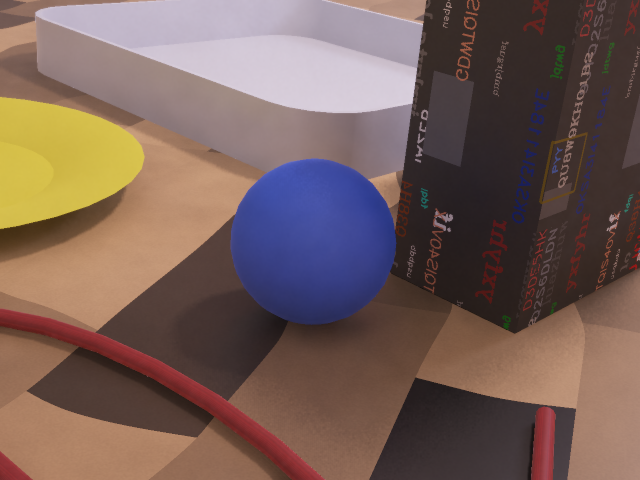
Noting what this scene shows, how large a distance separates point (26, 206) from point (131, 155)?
2.76 inches

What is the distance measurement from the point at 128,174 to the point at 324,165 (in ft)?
0.423

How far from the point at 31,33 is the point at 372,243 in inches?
19.86

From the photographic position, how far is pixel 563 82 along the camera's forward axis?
28.1 cm

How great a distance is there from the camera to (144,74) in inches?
19.88

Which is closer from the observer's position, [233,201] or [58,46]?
[233,201]

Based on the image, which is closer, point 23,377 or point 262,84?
point 23,377

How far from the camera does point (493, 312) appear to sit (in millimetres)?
321

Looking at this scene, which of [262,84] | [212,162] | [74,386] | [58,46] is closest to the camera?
[74,386]

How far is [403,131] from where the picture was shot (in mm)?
462

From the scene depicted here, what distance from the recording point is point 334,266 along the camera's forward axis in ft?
0.916

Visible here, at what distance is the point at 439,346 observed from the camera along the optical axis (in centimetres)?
30.5

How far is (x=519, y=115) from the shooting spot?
0.295m

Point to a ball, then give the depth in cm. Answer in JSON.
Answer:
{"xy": [313, 241], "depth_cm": 27.7}

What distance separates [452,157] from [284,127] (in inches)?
5.37

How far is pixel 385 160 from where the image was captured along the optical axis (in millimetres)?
459

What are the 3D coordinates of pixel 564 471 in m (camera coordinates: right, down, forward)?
(0.068, 0.064, 0.247)

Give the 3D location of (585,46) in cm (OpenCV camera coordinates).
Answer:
(8.4, -6.1, 28.0)
